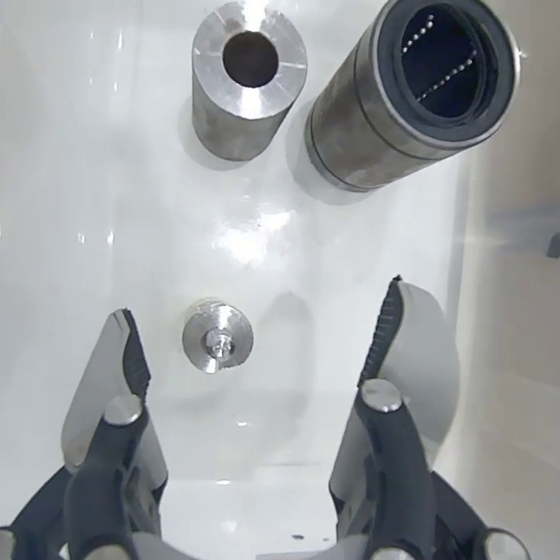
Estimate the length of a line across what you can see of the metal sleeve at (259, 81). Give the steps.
Actual span ~ 3.7 cm
Endpoints: (192, 81), (304, 81)
Span in the image = 304 - 192 = 112 px
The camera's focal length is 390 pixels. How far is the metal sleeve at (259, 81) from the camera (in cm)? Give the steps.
Distance = focal length * actual span / span in the image = 390 * 3.7 / 112 = 12.9 cm
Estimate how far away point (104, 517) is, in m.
0.066
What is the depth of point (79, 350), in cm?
17.4
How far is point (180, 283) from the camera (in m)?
0.179
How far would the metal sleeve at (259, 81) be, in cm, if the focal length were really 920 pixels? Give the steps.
Distance = focal length * actual span / span in the image = 920 * 3.7 / 112 = 30.4 cm
